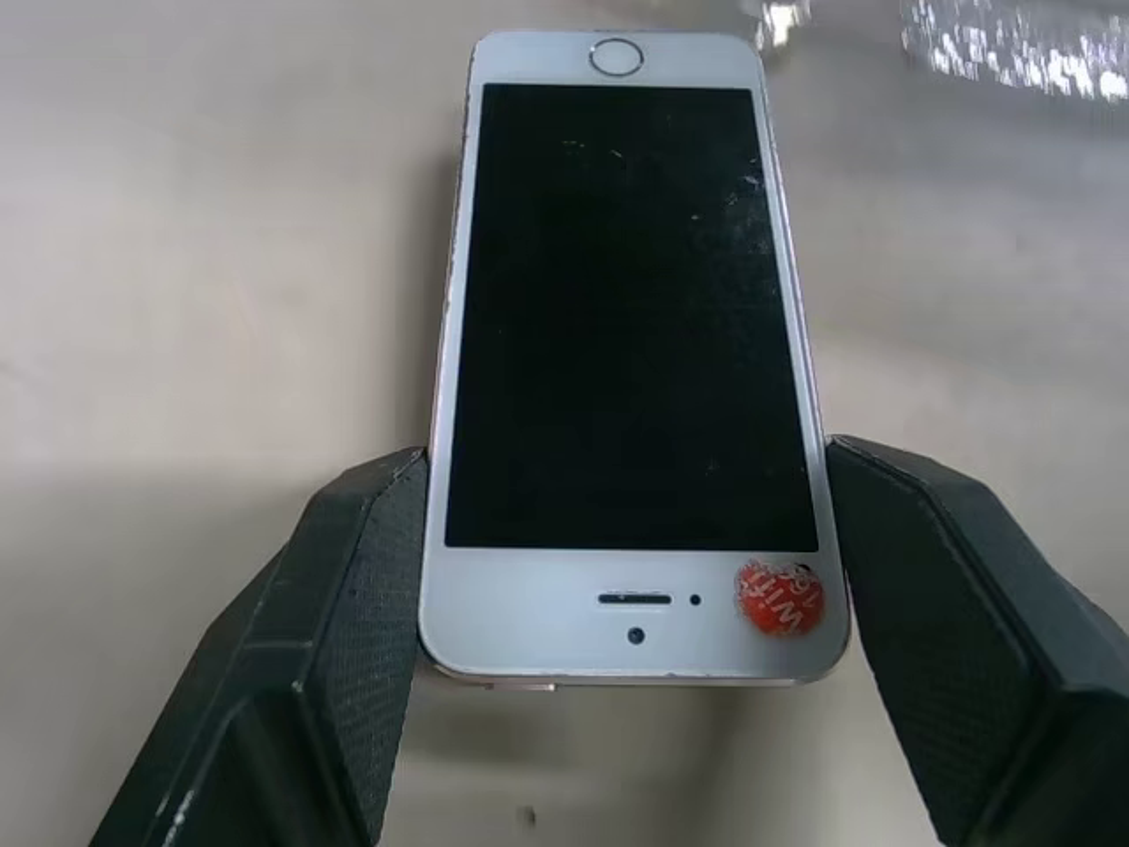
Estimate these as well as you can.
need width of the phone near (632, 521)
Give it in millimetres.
57 millimetres.
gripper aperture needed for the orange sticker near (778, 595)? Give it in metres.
0.011 metres.
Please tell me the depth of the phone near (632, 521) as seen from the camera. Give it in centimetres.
9.7 centimetres.
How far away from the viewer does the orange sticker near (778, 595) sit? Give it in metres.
0.090 metres.
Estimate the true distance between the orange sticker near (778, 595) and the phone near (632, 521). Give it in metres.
0.022 metres.
